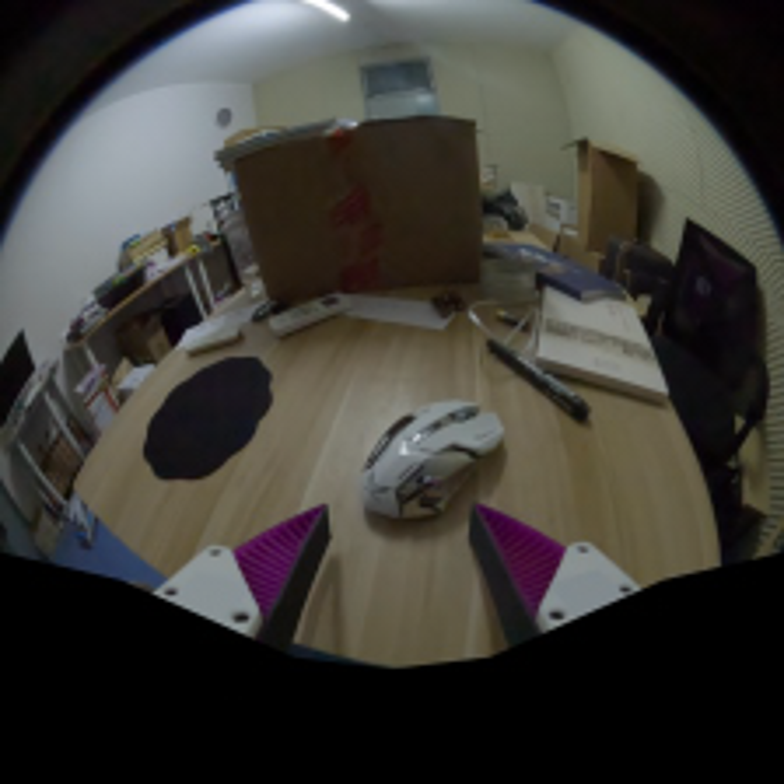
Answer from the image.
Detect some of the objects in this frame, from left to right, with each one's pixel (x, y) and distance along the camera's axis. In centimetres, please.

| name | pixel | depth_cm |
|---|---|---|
| cardboard box | [145, 341] | 164.7 |
| black mouse pad | [218, 411] | 32.7 |
| clear plastic bottle | [232, 225] | 53.4 |
| white paper sheet | [239, 316] | 55.5 |
| white remote control | [302, 316] | 45.3 |
| cardboard box | [383, 201] | 42.5 |
| white paper sheet | [383, 309] | 47.1 |
| white computer mouse | [425, 456] | 19.9 |
| dark blue book | [558, 271] | 48.0 |
| black pen | [568, 400] | 25.6 |
| cardboard box | [568, 243] | 188.6 |
| white book | [600, 341] | 31.8 |

